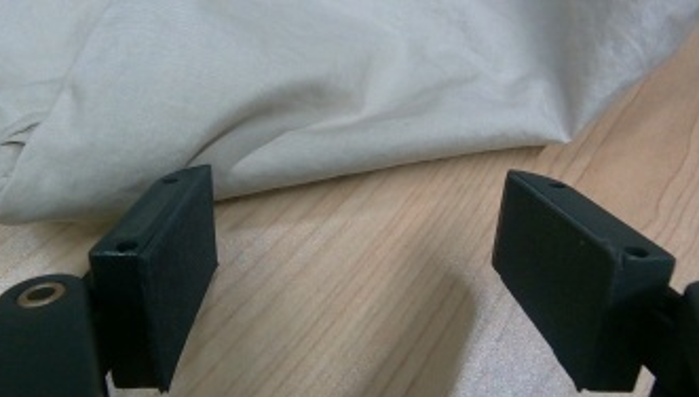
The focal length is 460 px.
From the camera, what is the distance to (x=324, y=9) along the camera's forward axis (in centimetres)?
13.9

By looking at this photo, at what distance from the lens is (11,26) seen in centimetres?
11.6

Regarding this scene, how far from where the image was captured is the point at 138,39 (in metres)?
0.094

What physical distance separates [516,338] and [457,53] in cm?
8.6

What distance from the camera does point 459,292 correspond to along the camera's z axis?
0.372ft

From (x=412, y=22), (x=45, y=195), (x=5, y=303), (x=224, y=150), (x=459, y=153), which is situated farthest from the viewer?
(x=412, y=22)

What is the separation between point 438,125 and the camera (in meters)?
0.122

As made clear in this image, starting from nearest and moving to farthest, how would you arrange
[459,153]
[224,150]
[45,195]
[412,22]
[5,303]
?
1. [5,303]
2. [45,195]
3. [224,150]
4. [459,153]
5. [412,22]

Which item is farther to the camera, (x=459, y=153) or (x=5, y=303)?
(x=459, y=153)

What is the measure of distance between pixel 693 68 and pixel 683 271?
0.085 m

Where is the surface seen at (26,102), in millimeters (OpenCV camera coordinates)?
(-64, -19, 85)

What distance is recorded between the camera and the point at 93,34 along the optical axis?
92 mm

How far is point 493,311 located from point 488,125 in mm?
49

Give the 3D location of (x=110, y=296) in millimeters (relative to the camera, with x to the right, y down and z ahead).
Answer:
(-33, 13, 61)

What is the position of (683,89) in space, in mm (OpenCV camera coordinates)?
(113, -37, 163)

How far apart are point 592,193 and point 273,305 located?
0.311 feet

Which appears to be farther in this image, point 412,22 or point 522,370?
point 412,22

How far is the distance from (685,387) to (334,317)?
0.063m

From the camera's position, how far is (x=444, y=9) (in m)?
0.155

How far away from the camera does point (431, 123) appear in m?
0.123

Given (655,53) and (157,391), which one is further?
(655,53)

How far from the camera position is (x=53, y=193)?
0.260 feet
